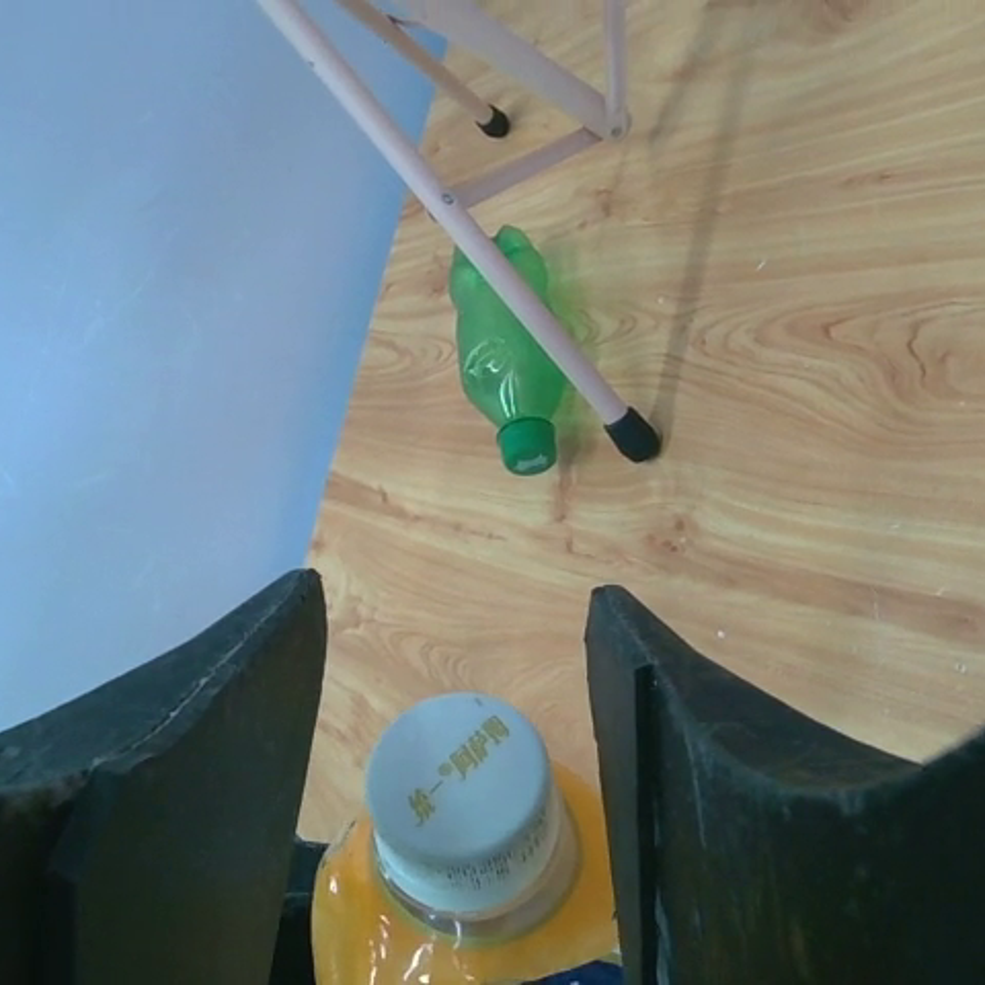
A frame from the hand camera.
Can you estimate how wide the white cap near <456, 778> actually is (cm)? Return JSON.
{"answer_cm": 2.8}

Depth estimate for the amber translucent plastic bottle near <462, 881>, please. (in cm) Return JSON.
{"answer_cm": 12.8}

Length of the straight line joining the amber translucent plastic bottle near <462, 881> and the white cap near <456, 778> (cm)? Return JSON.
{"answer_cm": 1.4}

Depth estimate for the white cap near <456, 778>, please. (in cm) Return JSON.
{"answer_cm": 13.4}

